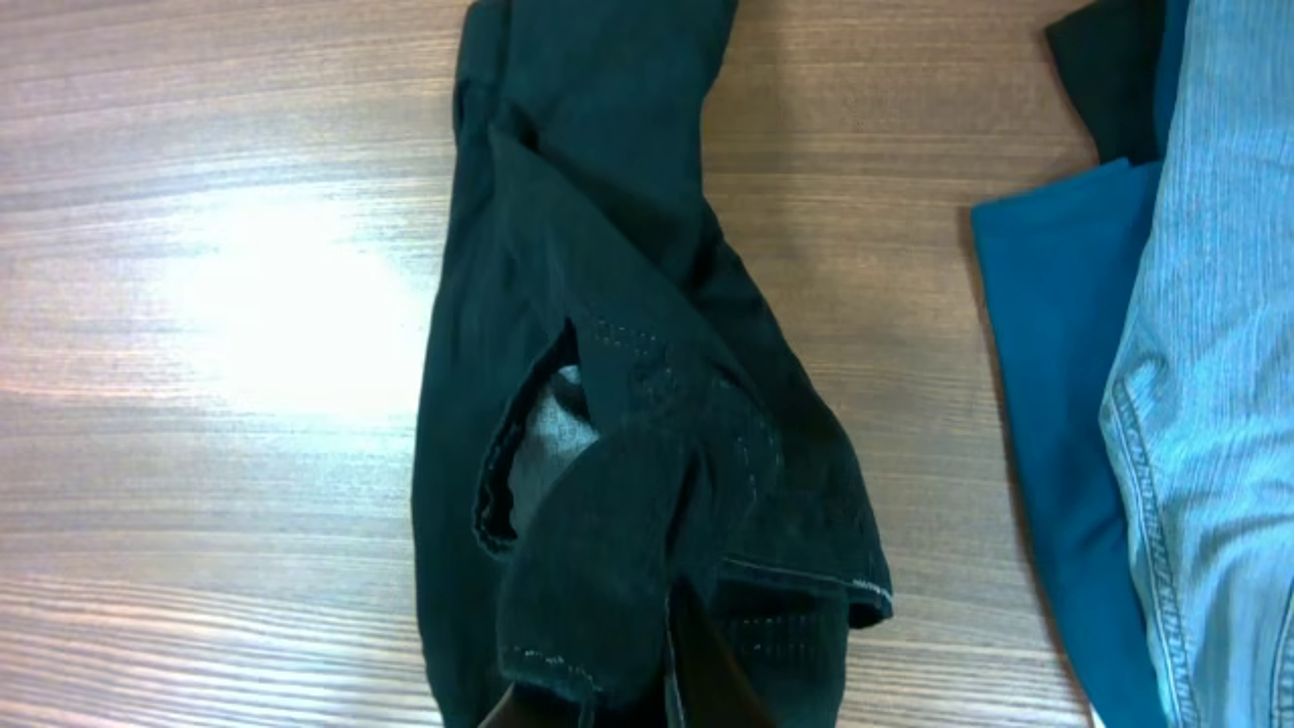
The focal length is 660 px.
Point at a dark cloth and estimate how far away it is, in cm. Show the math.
Position in the image: (1062, 235)
Edge pixels: (1066, 181), (1069, 662)
Size in the image = √((1069 - 1066)² + (662 - 181)²) = 481 px
Real size ≈ 26.3 cm
Depth = focal length × real size / size in the image = 660 × 26.3 / 481 = 36.1 cm
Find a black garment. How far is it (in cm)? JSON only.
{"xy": [1106, 37], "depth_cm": 36.4}
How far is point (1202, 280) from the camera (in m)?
0.325
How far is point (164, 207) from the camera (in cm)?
44.4
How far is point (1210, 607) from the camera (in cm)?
32.3
